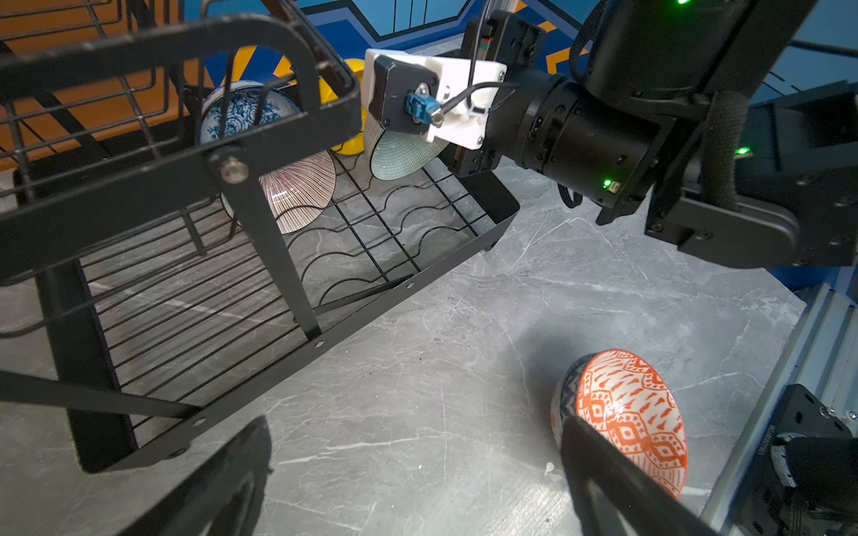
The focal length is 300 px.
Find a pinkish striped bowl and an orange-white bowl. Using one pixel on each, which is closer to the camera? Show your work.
Pinkish striped bowl: pixel (302, 186), depth ≈ 35.3 cm
Orange-white bowl: pixel (622, 408), depth ≈ 30.2 cm
Depths: 30.2 < 35.3
Closer to the camera: orange-white bowl
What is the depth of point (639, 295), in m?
0.40
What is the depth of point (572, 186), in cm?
20.8
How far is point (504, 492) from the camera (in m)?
0.28
